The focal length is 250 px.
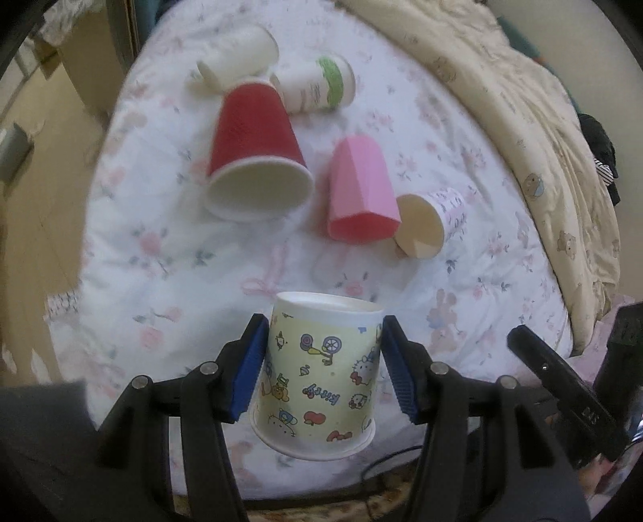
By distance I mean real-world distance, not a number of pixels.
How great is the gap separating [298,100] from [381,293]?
225mm

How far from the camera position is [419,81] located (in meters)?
0.354

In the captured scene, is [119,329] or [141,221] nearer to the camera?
[119,329]

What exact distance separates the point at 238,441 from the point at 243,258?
0.171m

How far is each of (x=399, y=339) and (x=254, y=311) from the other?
0.138m

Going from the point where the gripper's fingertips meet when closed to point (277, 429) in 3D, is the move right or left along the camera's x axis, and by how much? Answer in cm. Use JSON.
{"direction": "left", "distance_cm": 2.0}

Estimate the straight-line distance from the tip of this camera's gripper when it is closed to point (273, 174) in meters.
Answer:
0.108

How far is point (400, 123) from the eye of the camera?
31.5 cm

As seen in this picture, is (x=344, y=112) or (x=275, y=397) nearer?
(x=275, y=397)

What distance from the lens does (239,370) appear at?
79 millimetres

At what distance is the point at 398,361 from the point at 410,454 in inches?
9.29

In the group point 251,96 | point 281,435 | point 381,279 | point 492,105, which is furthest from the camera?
point 492,105

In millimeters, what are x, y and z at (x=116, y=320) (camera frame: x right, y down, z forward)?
(-172, 52, 148)

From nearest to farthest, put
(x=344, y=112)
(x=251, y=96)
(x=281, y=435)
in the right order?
1. (x=281, y=435)
2. (x=251, y=96)
3. (x=344, y=112)

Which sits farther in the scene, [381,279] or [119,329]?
[381,279]

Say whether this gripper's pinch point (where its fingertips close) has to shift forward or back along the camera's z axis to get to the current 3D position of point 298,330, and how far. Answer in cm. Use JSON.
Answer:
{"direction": "back", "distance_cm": 3.3}

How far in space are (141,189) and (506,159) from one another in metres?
0.585

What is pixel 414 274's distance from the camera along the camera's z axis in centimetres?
26.5

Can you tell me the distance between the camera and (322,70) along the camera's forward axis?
0.213m

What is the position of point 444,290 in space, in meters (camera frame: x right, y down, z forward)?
(0.148, 0.041, 0.276)

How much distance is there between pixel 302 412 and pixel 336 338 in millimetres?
38

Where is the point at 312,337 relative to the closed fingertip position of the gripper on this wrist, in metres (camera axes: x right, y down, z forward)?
(-0.004, -0.003, -0.035)

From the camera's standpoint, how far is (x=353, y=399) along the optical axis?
0.315 feet

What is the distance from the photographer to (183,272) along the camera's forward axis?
19.3 centimetres

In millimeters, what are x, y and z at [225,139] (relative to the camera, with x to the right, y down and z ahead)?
(-73, -88, 160)

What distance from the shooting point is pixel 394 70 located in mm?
346

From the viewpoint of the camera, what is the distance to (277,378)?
0.325 feet
